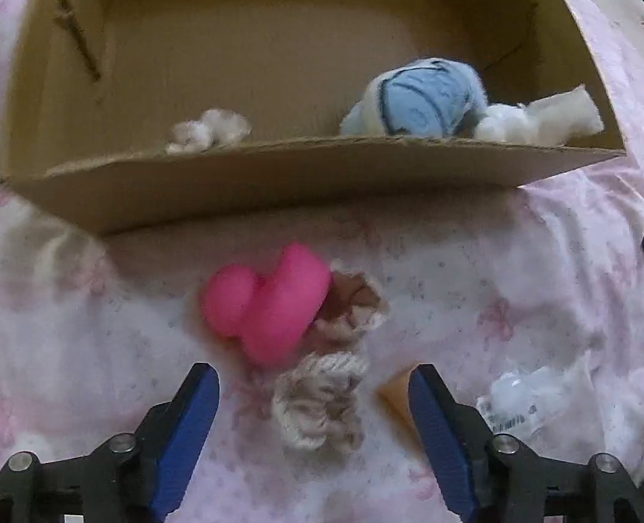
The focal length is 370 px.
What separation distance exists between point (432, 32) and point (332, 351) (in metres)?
0.251

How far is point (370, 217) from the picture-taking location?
18.5 cm

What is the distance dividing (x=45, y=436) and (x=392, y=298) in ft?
0.570

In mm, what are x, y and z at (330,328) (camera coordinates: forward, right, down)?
(131, 3, 24)

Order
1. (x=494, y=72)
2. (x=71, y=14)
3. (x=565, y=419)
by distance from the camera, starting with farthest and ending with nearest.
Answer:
(x=494, y=72) > (x=565, y=419) > (x=71, y=14)

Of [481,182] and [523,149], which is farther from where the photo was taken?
[481,182]

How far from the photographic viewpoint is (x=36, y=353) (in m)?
0.124

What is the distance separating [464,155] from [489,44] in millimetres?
184

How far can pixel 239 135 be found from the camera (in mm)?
178

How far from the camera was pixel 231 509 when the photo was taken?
0.410 ft

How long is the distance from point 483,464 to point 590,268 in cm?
20.1

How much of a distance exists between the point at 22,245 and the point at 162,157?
115mm

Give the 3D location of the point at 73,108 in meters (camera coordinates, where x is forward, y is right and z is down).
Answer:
(0.130, -0.111, -0.070)

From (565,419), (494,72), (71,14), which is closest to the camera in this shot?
(71,14)

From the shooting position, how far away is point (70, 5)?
109mm

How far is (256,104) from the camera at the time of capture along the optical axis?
0.194 metres

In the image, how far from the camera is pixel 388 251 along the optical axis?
0.180 meters

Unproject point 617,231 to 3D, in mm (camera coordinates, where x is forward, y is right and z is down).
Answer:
(227, 233, -25)

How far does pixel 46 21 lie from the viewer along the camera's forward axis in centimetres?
8.8

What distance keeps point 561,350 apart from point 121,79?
299mm

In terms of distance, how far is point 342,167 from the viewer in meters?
0.126

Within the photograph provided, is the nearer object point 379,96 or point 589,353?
point 379,96

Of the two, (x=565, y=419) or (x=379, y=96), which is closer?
(x=379, y=96)
